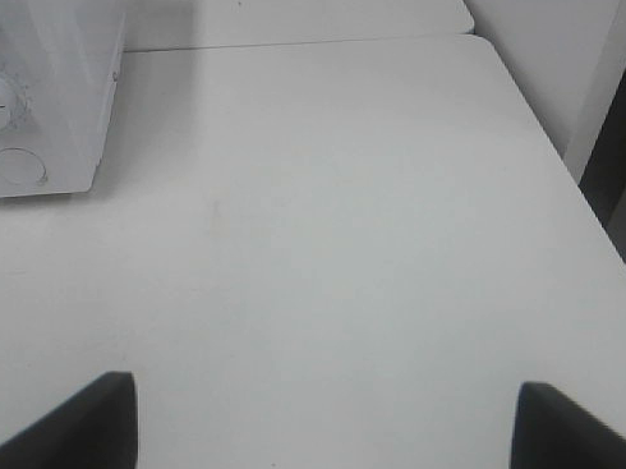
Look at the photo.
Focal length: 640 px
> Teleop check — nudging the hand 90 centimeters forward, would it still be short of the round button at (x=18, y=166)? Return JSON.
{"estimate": false}
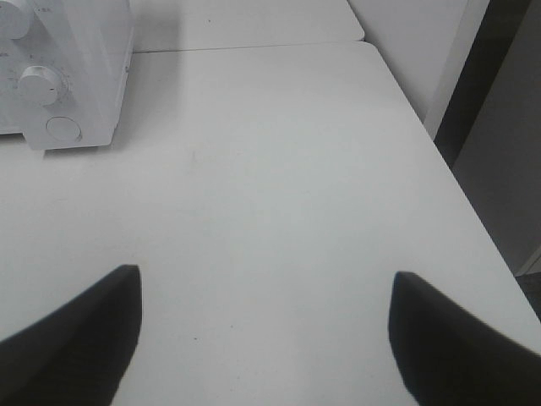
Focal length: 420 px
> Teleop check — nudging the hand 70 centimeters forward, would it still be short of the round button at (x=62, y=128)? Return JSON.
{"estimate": false}
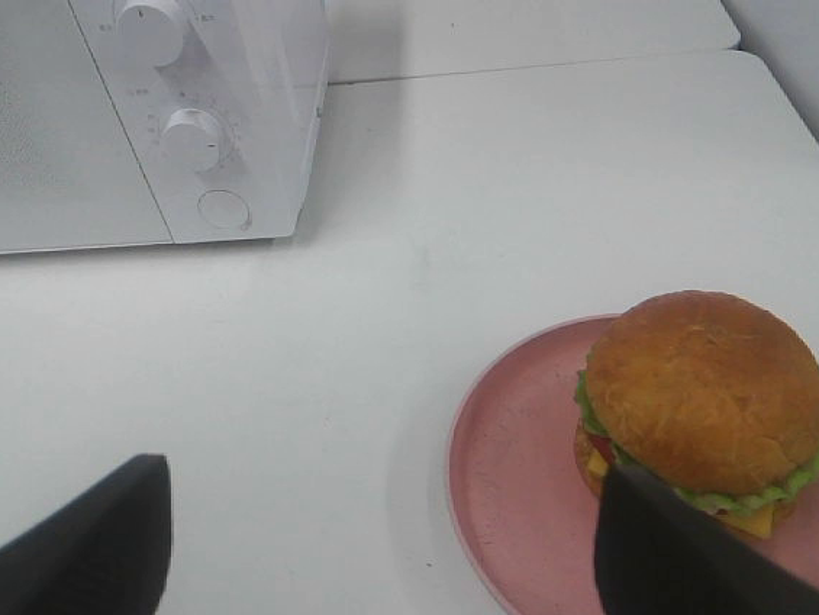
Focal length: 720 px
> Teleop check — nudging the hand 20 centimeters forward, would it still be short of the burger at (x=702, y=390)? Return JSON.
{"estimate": false}
